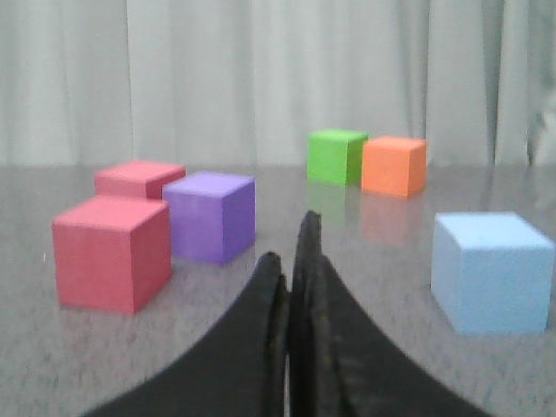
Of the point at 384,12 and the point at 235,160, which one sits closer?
the point at 384,12

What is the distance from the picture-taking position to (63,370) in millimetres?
314

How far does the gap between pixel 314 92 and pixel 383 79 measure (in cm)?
10.4

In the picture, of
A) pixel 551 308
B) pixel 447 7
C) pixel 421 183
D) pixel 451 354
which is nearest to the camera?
pixel 451 354

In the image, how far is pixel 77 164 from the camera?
803 millimetres

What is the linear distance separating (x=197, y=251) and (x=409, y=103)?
0.457m

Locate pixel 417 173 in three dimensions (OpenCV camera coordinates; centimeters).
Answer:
(17.3, -4.3, 63.9)

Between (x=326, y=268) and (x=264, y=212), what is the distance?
468mm

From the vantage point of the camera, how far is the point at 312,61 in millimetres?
755

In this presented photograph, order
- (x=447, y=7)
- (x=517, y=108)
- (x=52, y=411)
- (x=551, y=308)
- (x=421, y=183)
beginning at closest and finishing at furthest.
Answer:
1. (x=52, y=411)
2. (x=551, y=308)
3. (x=421, y=183)
4. (x=447, y=7)
5. (x=517, y=108)

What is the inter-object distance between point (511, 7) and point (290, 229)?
482 millimetres

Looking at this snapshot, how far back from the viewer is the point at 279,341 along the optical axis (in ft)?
0.322

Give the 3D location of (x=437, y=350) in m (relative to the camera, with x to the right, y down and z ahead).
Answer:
(0.098, 0.087, 0.327)

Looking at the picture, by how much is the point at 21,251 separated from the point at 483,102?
634mm

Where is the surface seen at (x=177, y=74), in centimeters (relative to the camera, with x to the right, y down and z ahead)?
(-14.6, -19.6, 75.9)

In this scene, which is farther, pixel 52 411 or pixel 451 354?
pixel 451 354

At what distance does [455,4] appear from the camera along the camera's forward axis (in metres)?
0.715

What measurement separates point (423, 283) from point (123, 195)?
27.6cm

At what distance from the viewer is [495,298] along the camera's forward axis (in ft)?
1.103

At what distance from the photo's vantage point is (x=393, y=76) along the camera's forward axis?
2.482 feet

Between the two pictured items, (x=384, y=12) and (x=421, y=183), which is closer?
(x=421, y=183)

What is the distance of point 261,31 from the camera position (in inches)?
29.35

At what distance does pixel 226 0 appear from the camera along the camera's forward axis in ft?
2.407
